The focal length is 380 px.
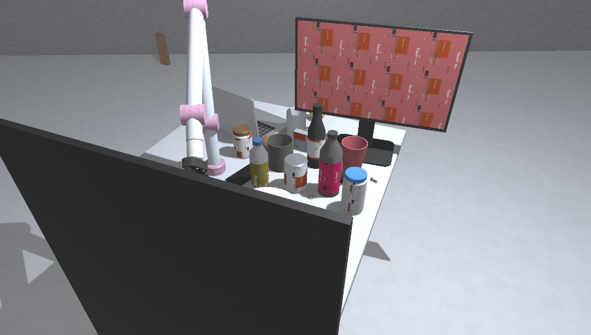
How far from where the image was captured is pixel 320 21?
1189 millimetres

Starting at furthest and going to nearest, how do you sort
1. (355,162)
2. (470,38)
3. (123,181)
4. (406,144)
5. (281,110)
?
(406,144) → (281,110) → (355,162) → (470,38) → (123,181)

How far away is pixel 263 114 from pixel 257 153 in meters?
0.506

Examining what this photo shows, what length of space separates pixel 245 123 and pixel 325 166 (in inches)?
16.61

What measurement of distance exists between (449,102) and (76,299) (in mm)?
1705

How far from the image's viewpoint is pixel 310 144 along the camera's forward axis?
1.262 metres

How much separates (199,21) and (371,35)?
0.518 m

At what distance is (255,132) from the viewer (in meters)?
1.394

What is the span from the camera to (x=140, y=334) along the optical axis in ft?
4.033

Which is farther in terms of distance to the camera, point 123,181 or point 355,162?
point 355,162

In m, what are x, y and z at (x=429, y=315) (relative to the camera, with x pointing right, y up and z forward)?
(0.566, -0.622, 1.584)

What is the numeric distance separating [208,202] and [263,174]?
0.480 meters

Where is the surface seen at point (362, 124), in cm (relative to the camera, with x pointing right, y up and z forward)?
(24.3, 15.5, 135.7)

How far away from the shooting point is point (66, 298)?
1641 mm

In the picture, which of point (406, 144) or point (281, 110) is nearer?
point (281, 110)

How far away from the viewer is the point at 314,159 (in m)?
1.290

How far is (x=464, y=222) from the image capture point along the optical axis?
6.672ft

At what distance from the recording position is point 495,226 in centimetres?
201.3

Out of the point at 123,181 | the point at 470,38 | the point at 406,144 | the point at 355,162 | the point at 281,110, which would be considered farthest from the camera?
the point at 406,144

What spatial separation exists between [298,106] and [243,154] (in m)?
0.269

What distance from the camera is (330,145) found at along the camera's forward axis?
3.589 feet

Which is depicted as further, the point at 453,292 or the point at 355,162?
the point at 453,292

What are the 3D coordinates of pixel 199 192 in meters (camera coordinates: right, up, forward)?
(-0.179, -0.046, 0.700)
